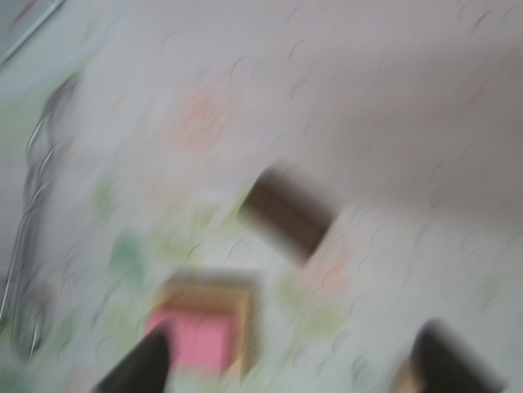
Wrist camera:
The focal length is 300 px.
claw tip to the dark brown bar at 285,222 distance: 11.5 centimetres.
